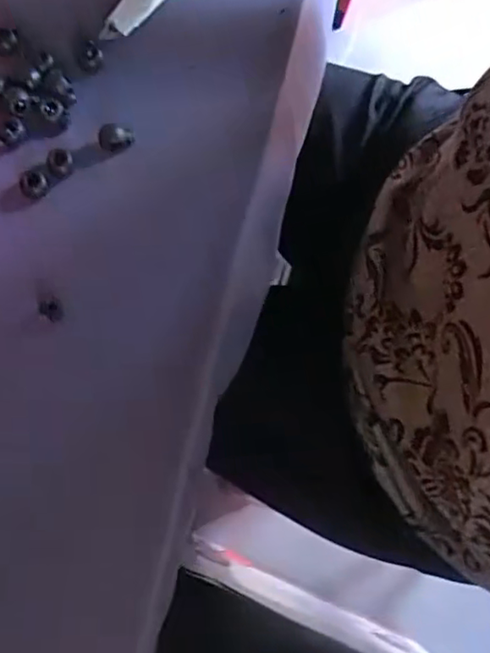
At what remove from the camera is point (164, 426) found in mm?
425

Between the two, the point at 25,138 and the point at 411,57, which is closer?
the point at 25,138

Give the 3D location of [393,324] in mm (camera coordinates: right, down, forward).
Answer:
(73, -1, 299)

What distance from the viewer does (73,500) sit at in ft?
1.360

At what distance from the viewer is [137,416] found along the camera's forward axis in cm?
42.3

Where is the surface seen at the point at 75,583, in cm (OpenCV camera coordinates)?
(-11.6, 17.5, 40.3)

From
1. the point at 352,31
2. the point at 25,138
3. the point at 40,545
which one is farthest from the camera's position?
the point at 352,31

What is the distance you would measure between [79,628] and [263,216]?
11.58 inches

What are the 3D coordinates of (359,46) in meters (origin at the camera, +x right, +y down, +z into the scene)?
(0.180, -0.445, 0.941)

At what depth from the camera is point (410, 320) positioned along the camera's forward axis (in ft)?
0.990

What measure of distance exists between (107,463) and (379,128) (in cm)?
31.1

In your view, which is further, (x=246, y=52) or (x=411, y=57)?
(x=411, y=57)

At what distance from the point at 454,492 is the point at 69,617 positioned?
0.913 feet

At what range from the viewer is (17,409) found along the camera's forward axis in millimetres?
407

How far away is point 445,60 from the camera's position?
1015 mm

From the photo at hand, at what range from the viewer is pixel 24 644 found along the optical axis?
1.254ft

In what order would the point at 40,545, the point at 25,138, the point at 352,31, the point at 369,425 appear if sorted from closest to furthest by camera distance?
1. the point at 25,138
2. the point at 369,425
3. the point at 40,545
4. the point at 352,31

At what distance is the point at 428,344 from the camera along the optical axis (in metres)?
0.292

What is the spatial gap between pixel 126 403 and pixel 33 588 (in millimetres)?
138

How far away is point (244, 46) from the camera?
35.6 cm

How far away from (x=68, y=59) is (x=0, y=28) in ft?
0.145

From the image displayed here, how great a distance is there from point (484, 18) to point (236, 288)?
870 millimetres

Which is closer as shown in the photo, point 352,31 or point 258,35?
point 258,35
